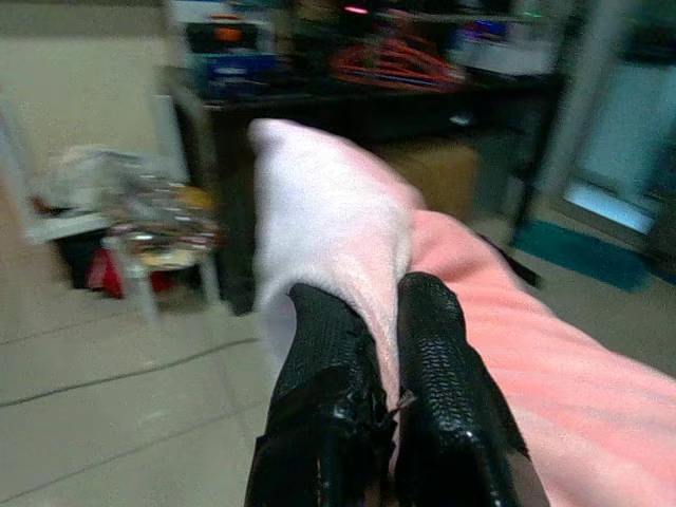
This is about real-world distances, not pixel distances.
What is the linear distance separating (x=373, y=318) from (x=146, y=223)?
1185 millimetres

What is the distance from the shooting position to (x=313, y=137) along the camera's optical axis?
6.63 inches

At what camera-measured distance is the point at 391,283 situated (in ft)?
0.270

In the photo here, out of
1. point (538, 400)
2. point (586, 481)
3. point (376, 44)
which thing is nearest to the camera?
point (586, 481)

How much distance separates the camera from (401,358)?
6.9cm

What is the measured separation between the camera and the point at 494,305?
0.138 m

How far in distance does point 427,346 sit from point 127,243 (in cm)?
125.9

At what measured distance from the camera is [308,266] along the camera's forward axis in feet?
0.290

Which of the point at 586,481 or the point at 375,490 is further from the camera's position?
the point at 586,481

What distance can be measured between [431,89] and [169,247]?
32.27 inches

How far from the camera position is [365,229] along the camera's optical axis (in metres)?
0.098

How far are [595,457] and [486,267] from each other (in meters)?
0.077

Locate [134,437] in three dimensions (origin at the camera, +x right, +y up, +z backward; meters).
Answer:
(-0.491, -0.451, -1.025)

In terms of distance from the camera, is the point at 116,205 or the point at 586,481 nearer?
the point at 586,481

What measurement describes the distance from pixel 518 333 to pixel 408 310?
0.226ft

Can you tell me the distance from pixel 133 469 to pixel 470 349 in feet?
3.724

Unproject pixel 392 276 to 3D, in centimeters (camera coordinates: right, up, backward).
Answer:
(1.0, -0.5, -8.5)

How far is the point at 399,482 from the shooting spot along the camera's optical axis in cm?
6.5

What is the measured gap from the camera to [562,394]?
106 mm

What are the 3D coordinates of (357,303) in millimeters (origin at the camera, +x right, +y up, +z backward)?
(3, -9, -75)

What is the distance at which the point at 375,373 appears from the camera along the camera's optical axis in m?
0.065

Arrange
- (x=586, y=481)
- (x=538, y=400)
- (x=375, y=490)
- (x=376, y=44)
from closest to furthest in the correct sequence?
(x=375, y=490) < (x=586, y=481) < (x=538, y=400) < (x=376, y=44)

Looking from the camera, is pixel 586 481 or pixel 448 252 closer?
pixel 586 481
